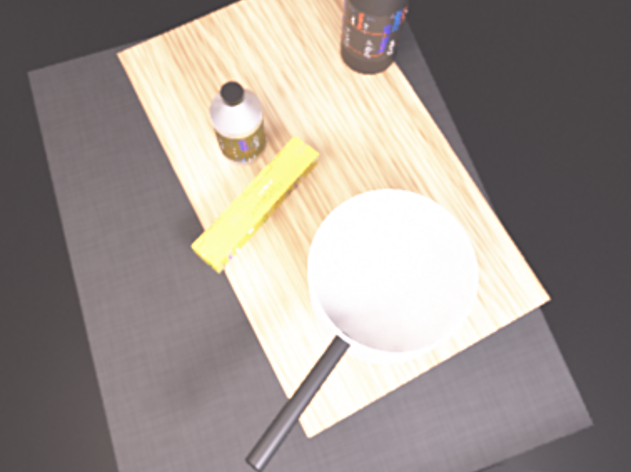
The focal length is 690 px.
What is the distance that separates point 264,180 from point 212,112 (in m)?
0.121

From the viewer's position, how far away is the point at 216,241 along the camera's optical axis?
0.904 m

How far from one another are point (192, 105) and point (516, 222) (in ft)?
3.029

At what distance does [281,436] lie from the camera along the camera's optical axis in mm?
745

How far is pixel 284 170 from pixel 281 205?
0.054 metres

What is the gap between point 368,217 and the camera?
92.9 cm

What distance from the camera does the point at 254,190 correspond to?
92.4 centimetres

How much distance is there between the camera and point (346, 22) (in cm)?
92.7

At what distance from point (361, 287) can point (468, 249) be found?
163 millimetres

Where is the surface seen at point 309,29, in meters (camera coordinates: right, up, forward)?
(-0.009, 0.320, 1.040)

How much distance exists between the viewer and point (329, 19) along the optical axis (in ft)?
3.430

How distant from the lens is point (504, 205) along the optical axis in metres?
1.638

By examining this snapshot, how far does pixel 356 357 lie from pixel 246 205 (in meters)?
0.245

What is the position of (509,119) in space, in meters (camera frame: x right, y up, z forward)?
(0.489, 0.293, 1.702)

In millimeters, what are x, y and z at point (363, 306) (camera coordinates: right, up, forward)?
(63, -92, 918)

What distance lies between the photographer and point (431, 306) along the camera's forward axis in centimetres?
92.0

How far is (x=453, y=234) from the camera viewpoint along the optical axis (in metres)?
0.860
